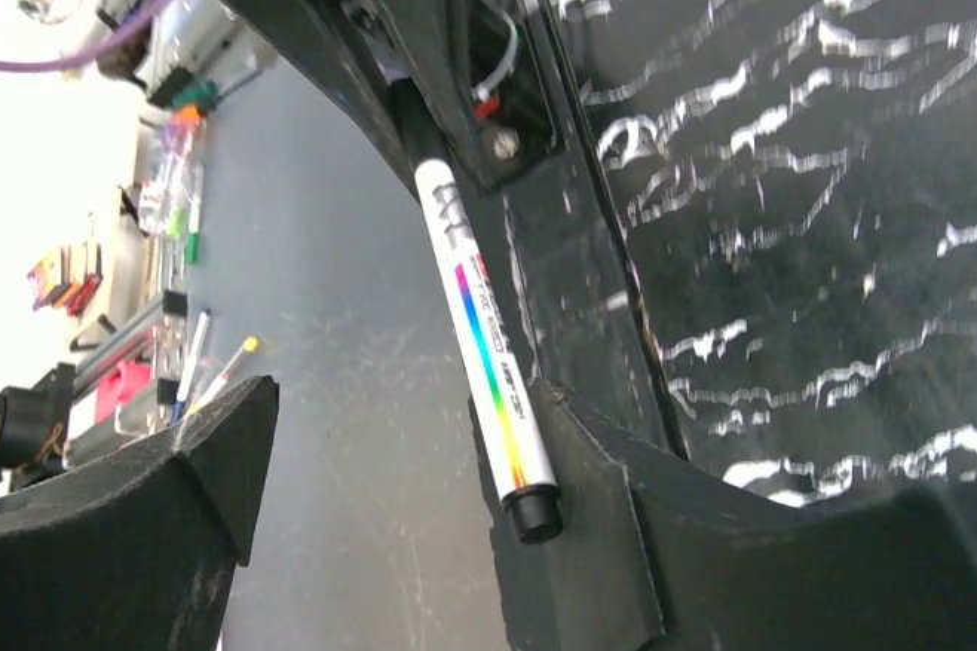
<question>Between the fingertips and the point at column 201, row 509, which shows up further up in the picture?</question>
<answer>the fingertips</answer>
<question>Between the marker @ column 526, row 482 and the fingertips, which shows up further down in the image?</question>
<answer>the marker @ column 526, row 482</answer>
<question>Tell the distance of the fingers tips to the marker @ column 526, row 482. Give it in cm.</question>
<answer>4.5 cm</answer>
